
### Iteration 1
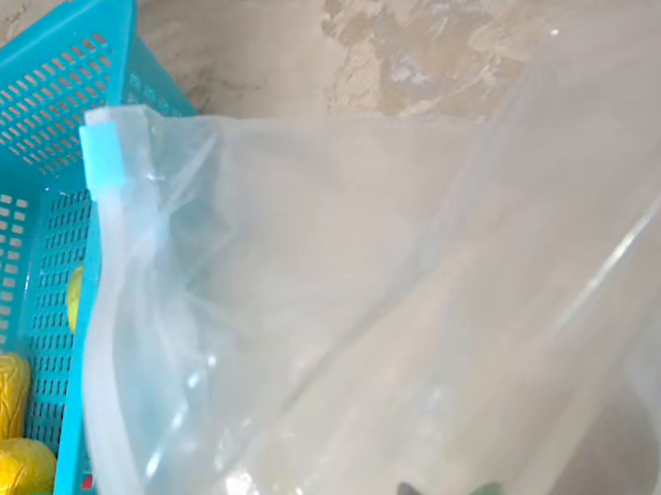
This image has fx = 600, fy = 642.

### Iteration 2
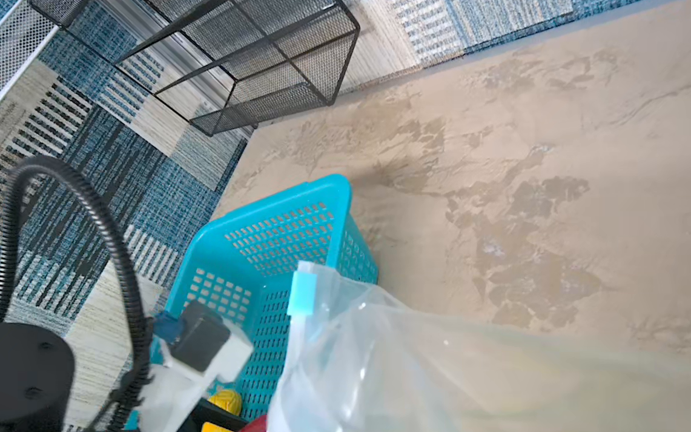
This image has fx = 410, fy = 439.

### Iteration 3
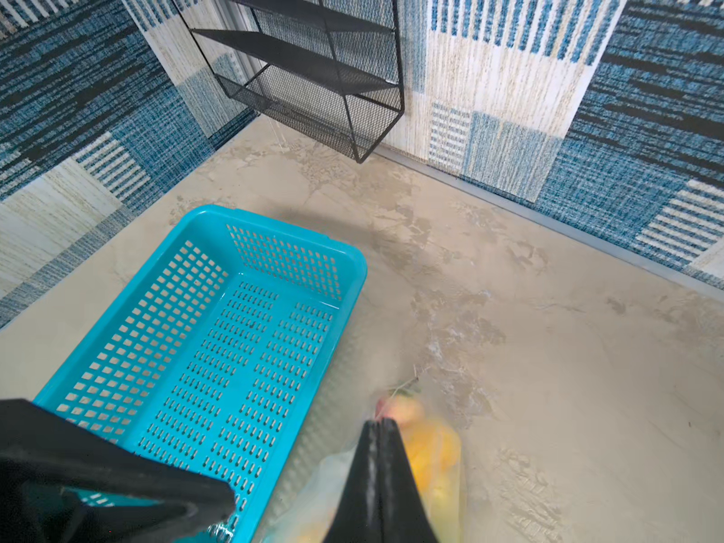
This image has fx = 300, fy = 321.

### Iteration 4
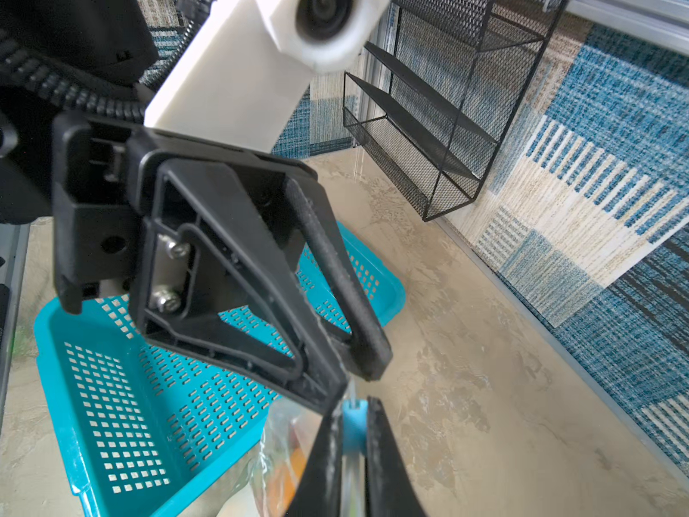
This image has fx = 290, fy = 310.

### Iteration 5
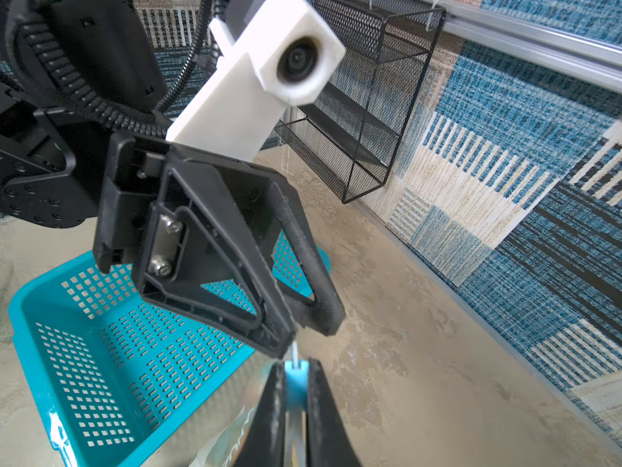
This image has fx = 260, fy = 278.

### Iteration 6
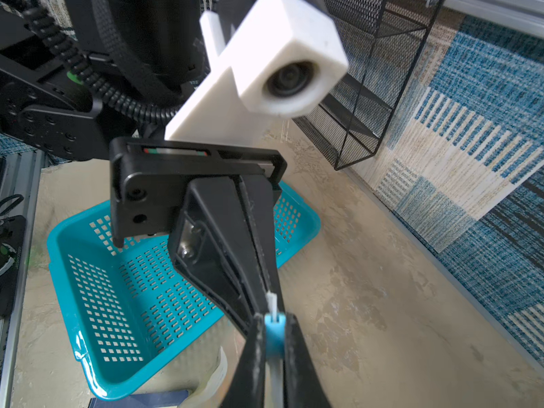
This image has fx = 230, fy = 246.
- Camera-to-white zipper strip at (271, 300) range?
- 99 mm
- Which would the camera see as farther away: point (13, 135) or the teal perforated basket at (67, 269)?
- The teal perforated basket at (67, 269)
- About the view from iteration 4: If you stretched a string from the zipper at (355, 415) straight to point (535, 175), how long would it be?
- 514 mm
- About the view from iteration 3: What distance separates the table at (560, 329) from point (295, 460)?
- 350 mm
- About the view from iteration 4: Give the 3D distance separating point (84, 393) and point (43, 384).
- 32 mm
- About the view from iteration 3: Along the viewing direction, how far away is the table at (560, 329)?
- 372 mm
